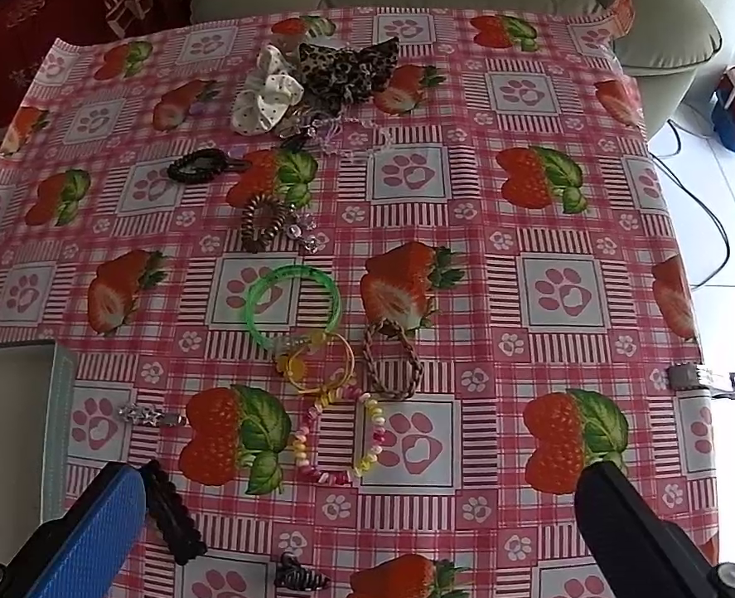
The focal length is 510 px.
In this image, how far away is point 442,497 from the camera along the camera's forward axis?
332 mm

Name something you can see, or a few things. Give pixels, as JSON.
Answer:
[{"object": "beaded bracelet", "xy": [339, 432]}, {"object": "rigid green bangle", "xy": [292, 306]}]

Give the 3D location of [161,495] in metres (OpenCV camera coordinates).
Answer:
(-0.152, 0.144, 0.334)

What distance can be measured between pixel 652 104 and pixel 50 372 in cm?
103.8

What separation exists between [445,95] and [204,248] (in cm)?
29.2

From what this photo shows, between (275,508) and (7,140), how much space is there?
0.584m

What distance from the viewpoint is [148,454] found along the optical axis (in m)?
0.357

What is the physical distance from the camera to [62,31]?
95.9 cm

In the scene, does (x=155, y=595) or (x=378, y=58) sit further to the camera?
(x=378, y=58)

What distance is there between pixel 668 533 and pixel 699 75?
165.9 centimetres

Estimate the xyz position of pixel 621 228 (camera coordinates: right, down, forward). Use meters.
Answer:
(0.232, -0.066, 0.424)

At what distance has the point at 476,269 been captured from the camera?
16.08 inches

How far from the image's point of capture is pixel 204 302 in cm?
41.4

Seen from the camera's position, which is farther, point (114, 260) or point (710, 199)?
point (710, 199)

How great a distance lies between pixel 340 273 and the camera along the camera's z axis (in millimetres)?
418

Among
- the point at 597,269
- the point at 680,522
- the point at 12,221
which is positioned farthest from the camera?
the point at 12,221

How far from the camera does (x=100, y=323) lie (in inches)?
16.25

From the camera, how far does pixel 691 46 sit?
686 mm
